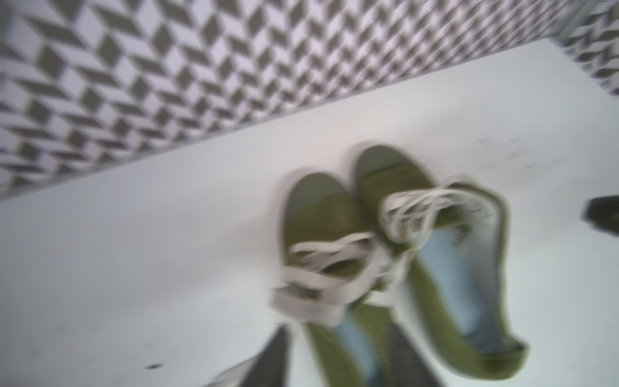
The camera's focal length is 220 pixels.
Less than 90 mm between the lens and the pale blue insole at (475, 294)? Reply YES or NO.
NO
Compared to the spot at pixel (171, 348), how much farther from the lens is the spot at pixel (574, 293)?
Around 37 mm, I think.
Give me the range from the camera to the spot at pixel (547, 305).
I'd say 252 mm.
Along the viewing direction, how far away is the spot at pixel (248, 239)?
It's about 269 mm away.
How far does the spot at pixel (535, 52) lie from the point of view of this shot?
I'd say 461 mm.
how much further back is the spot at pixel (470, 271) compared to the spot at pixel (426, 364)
Looks like 157 mm.
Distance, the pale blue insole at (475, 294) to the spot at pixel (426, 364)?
About 199 mm, straight-line.
